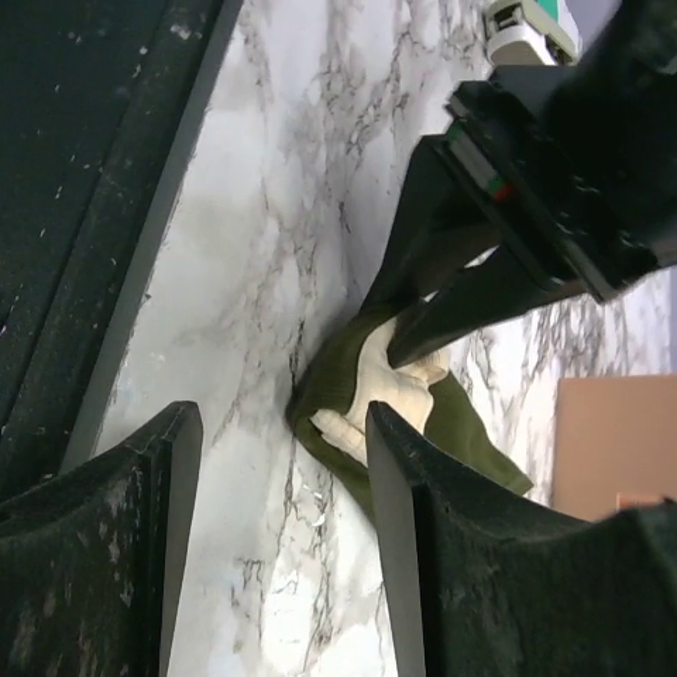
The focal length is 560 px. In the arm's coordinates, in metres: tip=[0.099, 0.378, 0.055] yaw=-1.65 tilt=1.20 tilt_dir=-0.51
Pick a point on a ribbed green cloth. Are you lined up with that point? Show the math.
Ribbed green cloth: at (456, 429)
Going straight down, the gripper lands at: (190, 417)
Error right in the image ≈ 0.122 m
Error up in the image ≈ -0.006 m
Image right, in the arm's axes = (cos(yaw), sin(yaw)) = (cos(-1.65), sin(-1.65)) = (-0.079, -0.997)
Image up, in the arm's axes = (-sin(yaw), cos(yaw)) = (0.997, -0.079)
Move = error right × image right + error up × image up = 0.122 × (-0.079, -0.997) + (-0.006) × (0.997, -0.079) = (-0.016, -0.121) m
Target = tip + move = (0.099, 0.378) + (-0.016, -0.121) = (0.083, 0.257) m
Distance to move = √((-0.016)² + (-0.121)²) = 0.122 m
Lined up (within 0.02 m)? 0.122 ≥ 0.02, so no
